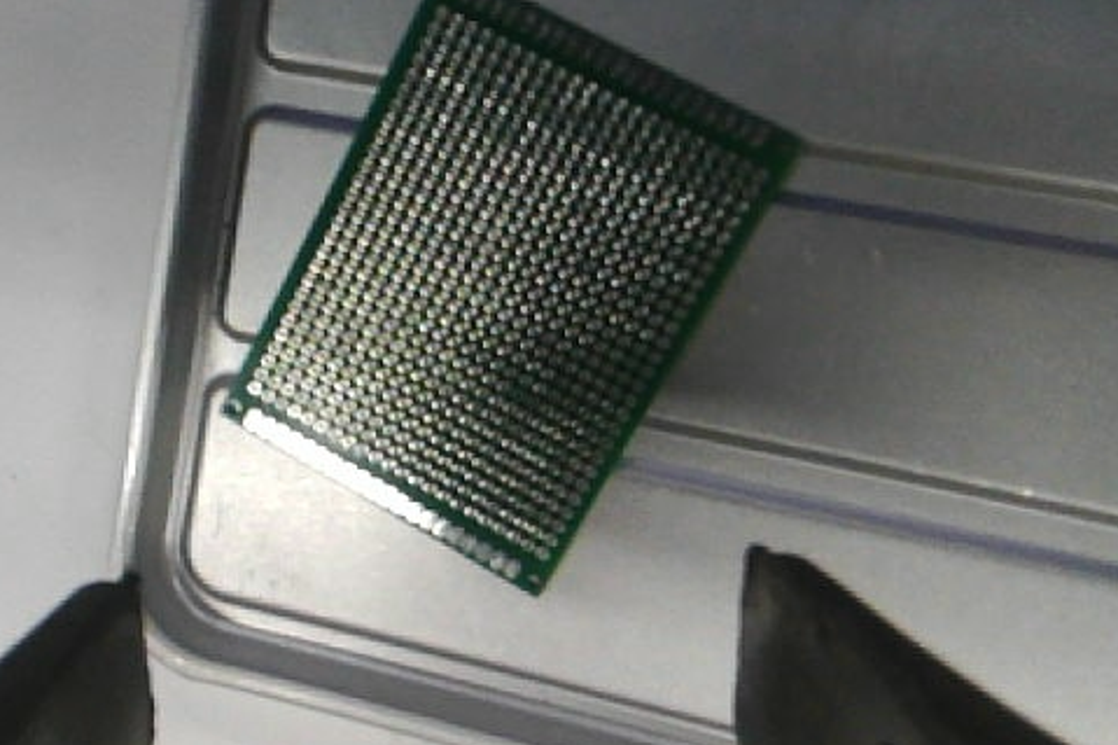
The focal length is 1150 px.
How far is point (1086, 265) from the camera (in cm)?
16.2
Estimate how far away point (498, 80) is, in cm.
17.6
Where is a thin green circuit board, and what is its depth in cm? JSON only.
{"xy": [544, 204], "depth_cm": 17.6}
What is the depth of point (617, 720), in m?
0.18
